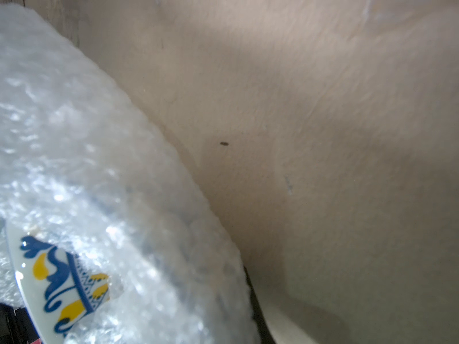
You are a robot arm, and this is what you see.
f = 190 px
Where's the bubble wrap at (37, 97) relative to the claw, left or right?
Left.
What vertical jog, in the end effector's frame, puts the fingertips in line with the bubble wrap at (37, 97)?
80 millimeters up.
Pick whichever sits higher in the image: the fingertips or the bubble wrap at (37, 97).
The bubble wrap at (37, 97).
